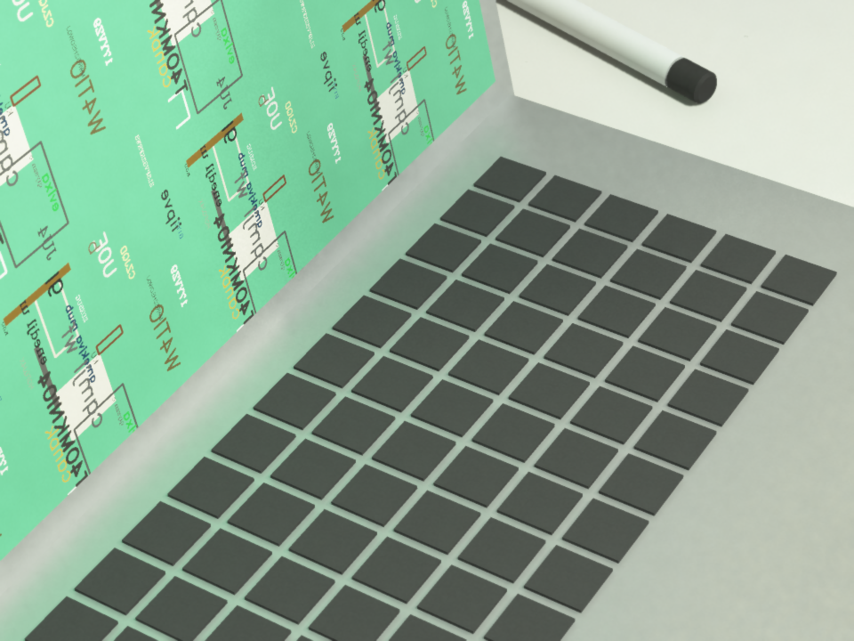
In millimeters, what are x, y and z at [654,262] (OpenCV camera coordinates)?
(65, -17, 642)

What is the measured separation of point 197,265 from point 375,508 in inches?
3.22

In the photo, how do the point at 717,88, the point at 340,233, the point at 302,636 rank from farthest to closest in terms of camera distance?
the point at 717,88 > the point at 340,233 > the point at 302,636

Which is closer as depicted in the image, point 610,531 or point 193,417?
point 610,531

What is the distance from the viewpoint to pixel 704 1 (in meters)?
0.769

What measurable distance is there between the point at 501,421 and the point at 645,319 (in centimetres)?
5.8

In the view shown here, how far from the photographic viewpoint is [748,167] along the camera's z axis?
2.285 feet

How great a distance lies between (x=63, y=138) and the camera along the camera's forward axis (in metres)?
0.542

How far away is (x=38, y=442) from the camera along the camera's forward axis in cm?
55.4

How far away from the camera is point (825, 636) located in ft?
1.755

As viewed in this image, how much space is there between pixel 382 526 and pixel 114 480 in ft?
0.237

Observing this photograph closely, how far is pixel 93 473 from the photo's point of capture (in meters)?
0.574

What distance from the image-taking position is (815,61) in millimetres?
739

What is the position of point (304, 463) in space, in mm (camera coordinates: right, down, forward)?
(-32, 37, 584)

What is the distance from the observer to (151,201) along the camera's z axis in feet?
1.882

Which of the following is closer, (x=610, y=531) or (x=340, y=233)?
(x=610, y=531)

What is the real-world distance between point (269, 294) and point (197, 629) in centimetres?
11.6

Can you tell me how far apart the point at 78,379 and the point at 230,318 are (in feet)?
0.198

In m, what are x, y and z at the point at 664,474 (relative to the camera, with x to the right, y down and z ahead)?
(0.061, 0.040, 0.576)

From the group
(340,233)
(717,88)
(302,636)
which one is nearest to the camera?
(302,636)

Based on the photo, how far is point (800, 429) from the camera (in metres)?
0.589
